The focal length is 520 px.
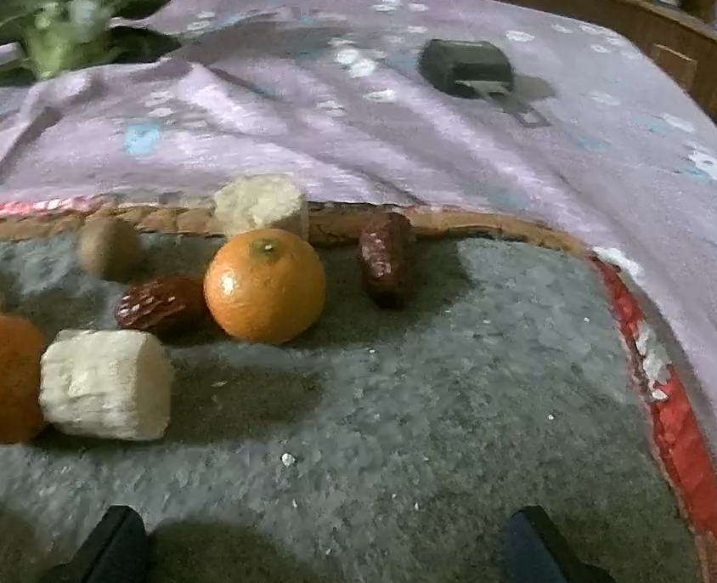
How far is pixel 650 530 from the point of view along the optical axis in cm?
10.8

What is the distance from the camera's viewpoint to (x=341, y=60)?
0.333m

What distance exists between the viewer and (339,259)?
0.173 m

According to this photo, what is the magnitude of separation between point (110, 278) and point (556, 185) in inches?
7.35

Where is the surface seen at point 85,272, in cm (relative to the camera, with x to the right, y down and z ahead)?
(-9.3, -0.9, 16.3)

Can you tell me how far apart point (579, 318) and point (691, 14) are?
1.518 meters

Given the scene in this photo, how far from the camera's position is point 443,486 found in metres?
0.118

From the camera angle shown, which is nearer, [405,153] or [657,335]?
[657,335]

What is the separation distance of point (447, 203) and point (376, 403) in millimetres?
99

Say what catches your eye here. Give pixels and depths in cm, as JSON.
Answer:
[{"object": "dark red dates", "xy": [162, 302], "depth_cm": 14.2}]

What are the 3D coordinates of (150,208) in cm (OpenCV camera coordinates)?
(-7.8, -3.3, 18.7)

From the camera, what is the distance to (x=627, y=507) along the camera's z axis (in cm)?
11.3

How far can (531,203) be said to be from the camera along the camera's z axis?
216mm

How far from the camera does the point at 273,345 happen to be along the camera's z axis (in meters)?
0.147

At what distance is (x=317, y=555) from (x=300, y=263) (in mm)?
74

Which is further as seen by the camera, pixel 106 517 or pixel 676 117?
pixel 676 117

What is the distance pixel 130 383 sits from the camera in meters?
0.110
